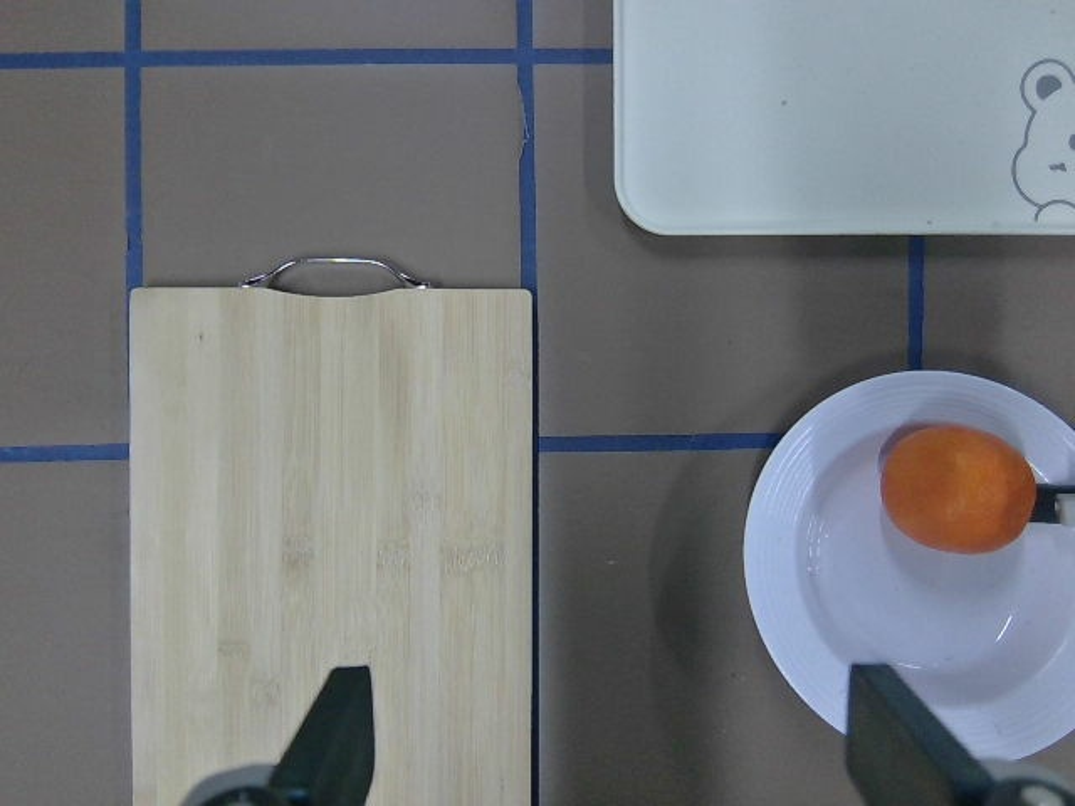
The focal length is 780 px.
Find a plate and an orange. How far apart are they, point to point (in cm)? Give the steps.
Plate: at (976, 630), depth ≈ 48.7 cm
Orange: at (958, 486), depth ≈ 43.4 cm
Offset in the image plane ≈ 10.5 cm
Depth offset = 48.7 - 43.4 = 5.3 cm
Distance = √(offset in the image plane² + depth offset²) = √(10.5² + 5.3²) = 11.8 cm
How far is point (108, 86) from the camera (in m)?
0.47
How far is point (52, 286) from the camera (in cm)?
47.3
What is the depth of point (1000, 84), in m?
0.48
